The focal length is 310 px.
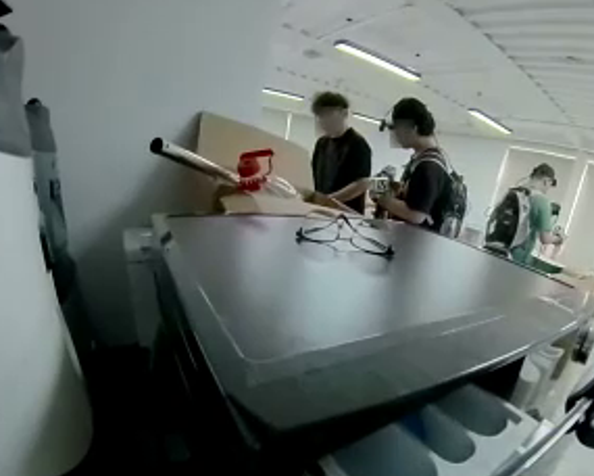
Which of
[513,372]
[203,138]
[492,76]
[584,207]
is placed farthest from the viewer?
[584,207]

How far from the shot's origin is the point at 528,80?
126.21 inches

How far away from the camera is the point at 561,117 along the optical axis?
12.193ft

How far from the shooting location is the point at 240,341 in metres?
0.189

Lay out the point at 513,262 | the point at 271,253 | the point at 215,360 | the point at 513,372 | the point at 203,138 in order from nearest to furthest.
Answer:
the point at 215,360, the point at 513,372, the point at 271,253, the point at 513,262, the point at 203,138

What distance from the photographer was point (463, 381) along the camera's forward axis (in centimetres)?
15.6

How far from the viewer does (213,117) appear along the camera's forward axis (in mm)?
1467

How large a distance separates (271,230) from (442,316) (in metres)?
0.334

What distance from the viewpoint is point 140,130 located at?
1348 mm

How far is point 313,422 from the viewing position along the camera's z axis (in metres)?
0.121

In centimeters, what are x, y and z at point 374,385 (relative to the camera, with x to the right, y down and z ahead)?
(3.7, 7.6, 14.7)

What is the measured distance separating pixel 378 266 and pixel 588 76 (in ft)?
12.982

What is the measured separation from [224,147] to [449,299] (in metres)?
1.327

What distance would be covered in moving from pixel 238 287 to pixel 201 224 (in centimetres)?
27.3

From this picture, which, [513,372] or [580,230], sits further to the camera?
[580,230]

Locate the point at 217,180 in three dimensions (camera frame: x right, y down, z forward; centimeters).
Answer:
(-22.8, -16.7, 97.6)

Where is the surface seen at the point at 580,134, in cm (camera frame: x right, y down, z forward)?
(430.3, -207.3, 388.0)

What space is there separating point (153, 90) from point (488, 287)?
1448mm

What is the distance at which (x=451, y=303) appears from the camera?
276 mm

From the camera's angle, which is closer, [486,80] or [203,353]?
[203,353]

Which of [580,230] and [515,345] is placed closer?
[515,345]

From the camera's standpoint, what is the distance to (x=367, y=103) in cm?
566.1

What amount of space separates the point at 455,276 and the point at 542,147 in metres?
6.281
